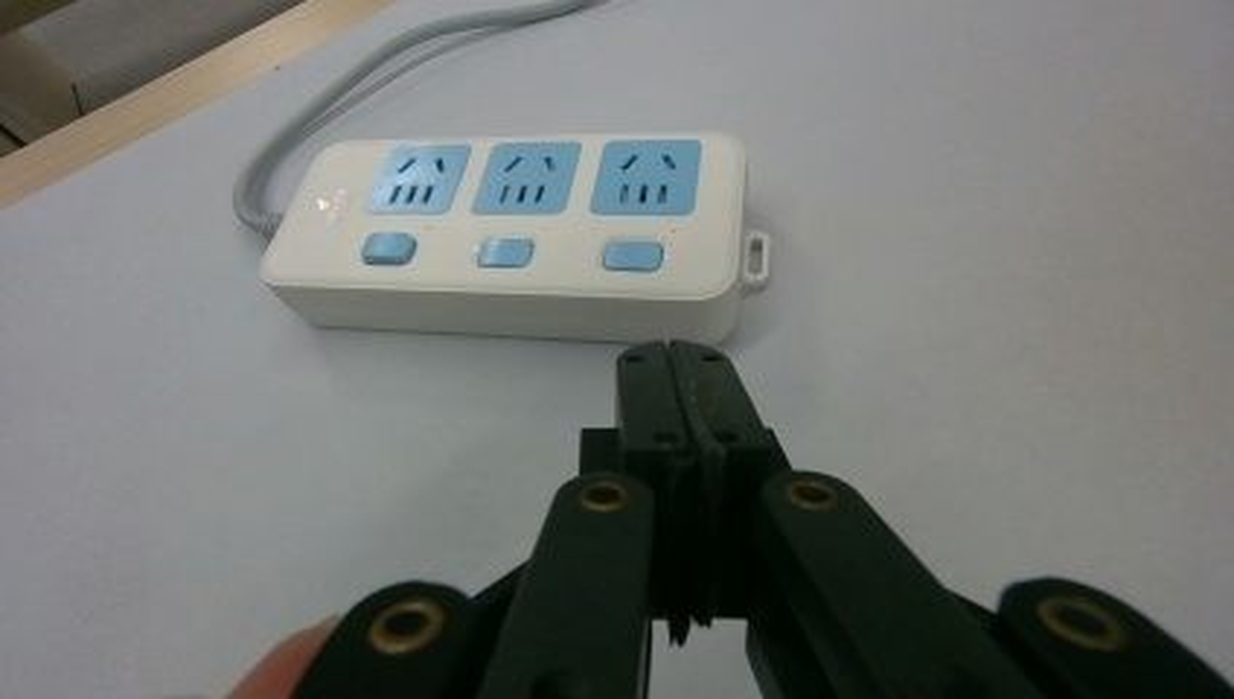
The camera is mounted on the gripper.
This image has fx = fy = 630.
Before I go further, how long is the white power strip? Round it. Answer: 18cm
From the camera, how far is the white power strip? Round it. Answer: 21cm
